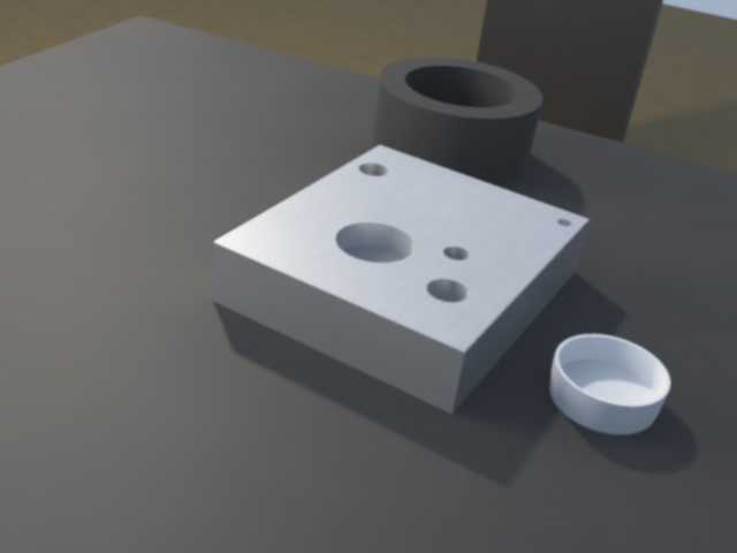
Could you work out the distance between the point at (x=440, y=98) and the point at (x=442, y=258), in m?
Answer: 0.244 metres
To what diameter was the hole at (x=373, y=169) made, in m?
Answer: 0.017 metres
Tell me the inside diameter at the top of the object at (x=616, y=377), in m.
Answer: 0.049 metres
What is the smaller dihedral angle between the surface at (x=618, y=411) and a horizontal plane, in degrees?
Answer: 89°
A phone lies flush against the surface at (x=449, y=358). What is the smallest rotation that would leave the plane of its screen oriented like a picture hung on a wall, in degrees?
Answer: 0°
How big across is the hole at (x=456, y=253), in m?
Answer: 0.013 metres
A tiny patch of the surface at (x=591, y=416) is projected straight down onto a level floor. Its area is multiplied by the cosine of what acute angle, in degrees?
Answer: 84°
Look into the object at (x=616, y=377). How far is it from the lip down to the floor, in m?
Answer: 0.013 metres
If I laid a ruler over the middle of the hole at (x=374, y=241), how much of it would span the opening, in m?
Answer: 0.039 metres
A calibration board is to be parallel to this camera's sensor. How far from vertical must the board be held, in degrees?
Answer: 32°
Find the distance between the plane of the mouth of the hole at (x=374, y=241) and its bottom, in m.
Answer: 0.014 metres
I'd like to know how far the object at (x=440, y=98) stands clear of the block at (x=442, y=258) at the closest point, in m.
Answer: 0.040 metres
